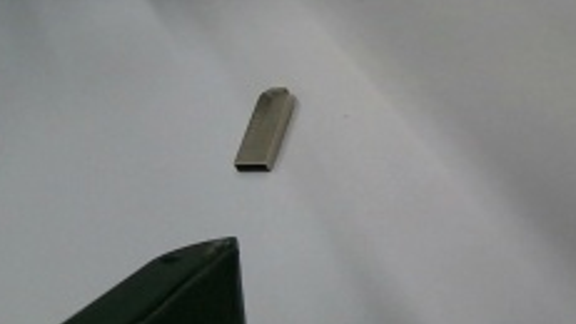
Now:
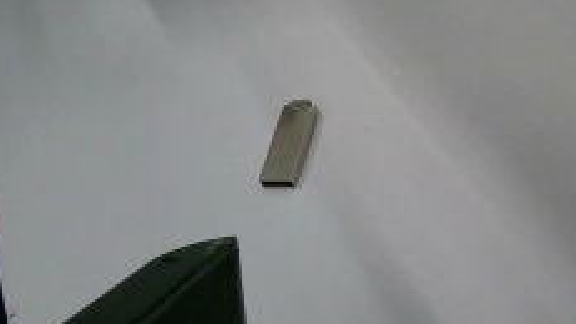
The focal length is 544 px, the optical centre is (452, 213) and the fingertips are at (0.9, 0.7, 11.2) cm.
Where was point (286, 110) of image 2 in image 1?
[263, 98]
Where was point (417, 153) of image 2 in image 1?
[394, 139]
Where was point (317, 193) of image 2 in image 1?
[293, 177]
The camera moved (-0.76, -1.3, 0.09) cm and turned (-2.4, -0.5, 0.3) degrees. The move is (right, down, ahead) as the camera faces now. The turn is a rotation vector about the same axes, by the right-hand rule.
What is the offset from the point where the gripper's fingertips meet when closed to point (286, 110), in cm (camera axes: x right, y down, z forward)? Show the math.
Match in image 1: (263, 98)
Lens distortion: small
Corrected for the turn = (263, 98) rotated by (2.4, 0.5, -0.3) degrees = (266, 75)
Disparity in y = 75 − 110 = -35 px
Pixels from centre = 75 − 213 = -138 px
Depth = (focal length × move down − pixels from centre × move ahead) / disparity = (544 × (-1.3) − (-138) × 0.09) / (-35) = (-707.2 − (-12.42)) / (-35) = -694.78 / (-35) = 19.9 cm
Right of the camera = (x − centre x) × depth / focal length = (286 − 452) × 19.9 / 544 = -6.1 cm
Down from the camera = (y − centre y) × depth / focal length = (110 − 213) × 19.9 / 544 = -3.8 cm
Offset = (right, down, depth) − fingertips = (-6.1, -3.8, 19.9) − (0.9, 0.7, 11.2) = (-7.0, -4.5, 8.7) cm
Is that point where the fingertips would close? no
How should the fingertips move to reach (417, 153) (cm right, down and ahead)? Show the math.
Match in image 1: (394, 139)
Lens distortion: small
Corrected for the turn = (394, 139) rotated by (2.4, 0.5, -0.3) degrees = (398, 116)
Disparity in y = 116 − 153 = -37 px
Pixels from centre = 116 − 213 = -97 px
Depth = (focal length × move down − pixels from centre × move ahead) / disparity = (544 × (-1.3) − (-97) × 0.09) / (-37) = (-707.2 − (-8.73)) / (-37) = -698.47 / (-37) = 18.9 cm
Right of the camera = (x − centre x) × depth / focal length = (417 − 452) × 18.9 / 544 = -1.2 cm
Down from the camera = (y − centre y) × depth / focal length = (153 − 213) × 18.9 / 544 = -2.1 cm
Offset = (right, down, depth) − fingertips = (-1.2, -2.1, 18.9) − (0.9, 0.7, 11.2) = (-2.1, -2.8, 7.7) cm
Is that point where the fingertips would close? no
